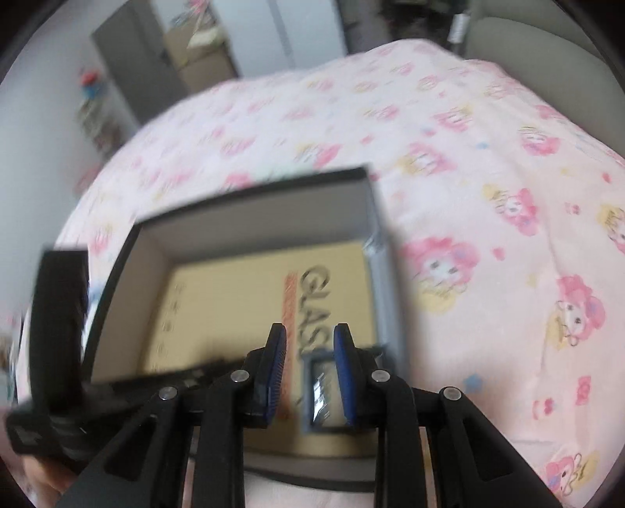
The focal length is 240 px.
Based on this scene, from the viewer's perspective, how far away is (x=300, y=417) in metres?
0.168

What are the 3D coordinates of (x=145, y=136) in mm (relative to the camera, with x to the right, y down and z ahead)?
(-699, -550, 738)

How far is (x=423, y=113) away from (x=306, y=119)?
0.829 ft

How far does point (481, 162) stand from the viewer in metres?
0.271

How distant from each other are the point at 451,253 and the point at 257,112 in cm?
60.1

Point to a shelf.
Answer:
(97, 113)

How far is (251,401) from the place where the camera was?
0.235ft

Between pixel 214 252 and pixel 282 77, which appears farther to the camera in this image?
pixel 282 77

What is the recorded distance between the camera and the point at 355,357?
0.093m

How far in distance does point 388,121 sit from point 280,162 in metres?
0.226

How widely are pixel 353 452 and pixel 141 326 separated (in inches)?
11.26

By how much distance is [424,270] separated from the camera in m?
0.224

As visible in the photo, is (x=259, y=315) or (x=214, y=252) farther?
(x=214, y=252)

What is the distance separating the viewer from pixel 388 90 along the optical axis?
0.473 meters

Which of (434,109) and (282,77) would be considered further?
(282,77)

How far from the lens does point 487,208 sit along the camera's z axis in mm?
236

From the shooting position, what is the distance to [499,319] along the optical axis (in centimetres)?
17.2

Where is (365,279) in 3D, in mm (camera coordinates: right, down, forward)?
(54, 12, 224)

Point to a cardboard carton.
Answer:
(199,51)
